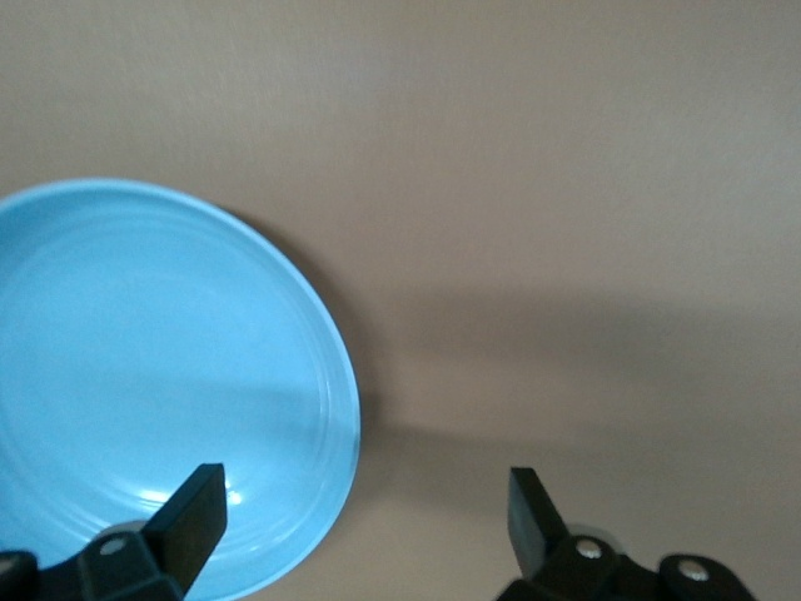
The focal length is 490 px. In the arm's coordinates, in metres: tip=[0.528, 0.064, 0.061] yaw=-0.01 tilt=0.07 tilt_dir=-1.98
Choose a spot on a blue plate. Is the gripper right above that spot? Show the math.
Blue plate: at (164, 377)
Where the gripper would land: (382, 405)
Error right in the picture ~ -0.101 m
Error up in the picture ~ 0.015 m
Picture right, in the arm's axes = (cos(yaw), sin(yaw)) = (cos(-0.01), sin(-0.01)) = (1.000, -0.010)
Picture up, in the arm's axes = (-sin(yaw), cos(yaw)) = (0.010, 1.000)
Move = error right * picture right + error up * picture up = -0.101 * (1.000, -0.010) + 0.015 * (0.010, 1.000) = (-0.101, 0.016) m
Goal = tip + move = (0.528, 0.064) + (-0.101, 0.016) = (0.427, 0.080) m
Length of the move = sqrt((-0.101)**2 + 0.016**2) = 0.102 m
Lined up (within 0.02 m)? 0.102 >= 0.02, so no
